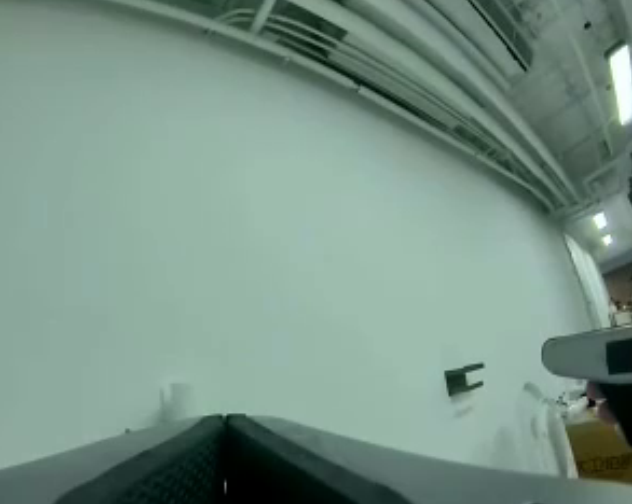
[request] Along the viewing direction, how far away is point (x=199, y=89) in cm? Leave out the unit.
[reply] 107.0
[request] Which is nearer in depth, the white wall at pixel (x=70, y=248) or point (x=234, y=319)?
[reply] white wall at pixel (x=70, y=248)
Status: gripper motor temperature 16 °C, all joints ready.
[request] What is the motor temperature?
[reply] The gripper motor temperature is 16 °C.
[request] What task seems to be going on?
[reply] The gripper is facing a wall with a small dark two-pronged holder on it, but the exact task isn't clear.
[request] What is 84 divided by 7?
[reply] 84 divided by 7 is 12.
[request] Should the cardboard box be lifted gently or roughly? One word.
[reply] Gently
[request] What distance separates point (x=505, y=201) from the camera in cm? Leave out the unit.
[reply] 297.6
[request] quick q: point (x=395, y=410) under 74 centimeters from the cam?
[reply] No.
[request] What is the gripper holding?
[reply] Nothing that can be seen
